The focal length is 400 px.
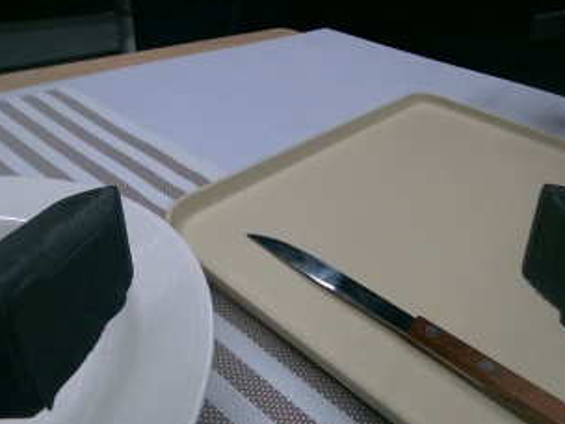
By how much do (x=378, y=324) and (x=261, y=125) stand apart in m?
0.24

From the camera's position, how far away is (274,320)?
19.0 cm

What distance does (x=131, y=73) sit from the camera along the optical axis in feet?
1.51

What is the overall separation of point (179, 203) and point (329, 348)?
0.13 metres

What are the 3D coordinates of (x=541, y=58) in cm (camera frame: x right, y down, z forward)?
(40.6, -24.0, 61.1)

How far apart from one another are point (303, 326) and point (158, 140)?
21.7cm

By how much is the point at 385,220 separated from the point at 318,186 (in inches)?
2.26

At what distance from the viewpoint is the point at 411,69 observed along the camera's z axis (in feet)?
2.01

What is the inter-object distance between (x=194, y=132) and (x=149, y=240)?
0.18 m

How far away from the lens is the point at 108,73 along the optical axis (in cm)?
45.3

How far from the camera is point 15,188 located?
0.715ft

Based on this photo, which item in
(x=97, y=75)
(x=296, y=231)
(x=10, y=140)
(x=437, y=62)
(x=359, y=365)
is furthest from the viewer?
(x=437, y=62)

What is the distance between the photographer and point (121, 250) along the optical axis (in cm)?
8.2

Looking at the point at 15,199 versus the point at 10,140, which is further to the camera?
the point at 10,140

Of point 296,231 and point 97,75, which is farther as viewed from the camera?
point 97,75

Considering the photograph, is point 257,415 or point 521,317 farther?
point 521,317

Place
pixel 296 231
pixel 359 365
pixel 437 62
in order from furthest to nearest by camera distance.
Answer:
pixel 437 62 → pixel 296 231 → pixel 359 365

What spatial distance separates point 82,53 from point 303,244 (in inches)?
71.32

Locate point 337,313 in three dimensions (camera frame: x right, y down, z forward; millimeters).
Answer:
(29, 53, 209)

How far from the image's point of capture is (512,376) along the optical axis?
18.0 centimetres

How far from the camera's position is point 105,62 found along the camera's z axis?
497 mm

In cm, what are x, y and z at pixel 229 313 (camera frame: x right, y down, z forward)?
(-2.6, 5.1, 20.4)

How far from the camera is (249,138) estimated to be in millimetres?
363
